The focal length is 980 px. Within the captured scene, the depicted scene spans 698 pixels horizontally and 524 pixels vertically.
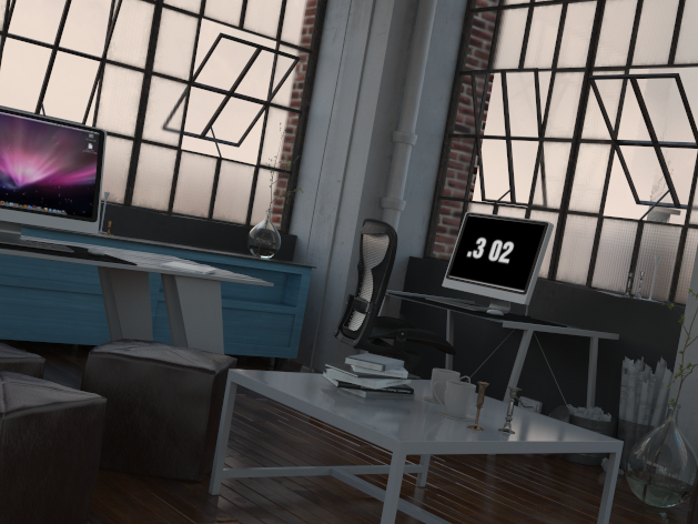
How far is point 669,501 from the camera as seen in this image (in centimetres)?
422

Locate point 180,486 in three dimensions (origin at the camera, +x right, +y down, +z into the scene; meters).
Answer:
(-0.59, 0.79, 3.51)

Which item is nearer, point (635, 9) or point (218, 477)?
point (218, 477)

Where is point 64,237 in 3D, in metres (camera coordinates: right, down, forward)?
(-1.60, -0.14, 5.72)

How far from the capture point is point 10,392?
108 inches

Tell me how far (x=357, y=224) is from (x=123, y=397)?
11.1ft

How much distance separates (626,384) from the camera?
5171 mm

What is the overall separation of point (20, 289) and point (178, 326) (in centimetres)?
145

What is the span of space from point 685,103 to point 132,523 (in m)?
3.71

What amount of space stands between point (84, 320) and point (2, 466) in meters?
3.35

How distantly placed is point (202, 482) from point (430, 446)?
46.3 inches

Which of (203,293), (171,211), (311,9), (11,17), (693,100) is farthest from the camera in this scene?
(693,100)

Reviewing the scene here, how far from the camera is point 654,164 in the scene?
5740mm

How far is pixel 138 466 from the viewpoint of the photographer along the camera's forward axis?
11.7 feet

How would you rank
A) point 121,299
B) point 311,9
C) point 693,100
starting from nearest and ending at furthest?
point 121,299 < point 311,9 < point 693,100

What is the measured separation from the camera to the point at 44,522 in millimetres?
2753

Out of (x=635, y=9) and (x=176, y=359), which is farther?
(x=635, y=9)

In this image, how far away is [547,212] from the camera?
20.5ft

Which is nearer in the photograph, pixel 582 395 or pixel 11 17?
pixel 582 395

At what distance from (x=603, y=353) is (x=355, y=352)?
6.39 feet

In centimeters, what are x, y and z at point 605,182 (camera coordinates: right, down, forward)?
(155, -48, 587)

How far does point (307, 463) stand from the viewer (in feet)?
13.6

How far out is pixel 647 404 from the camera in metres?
5.06
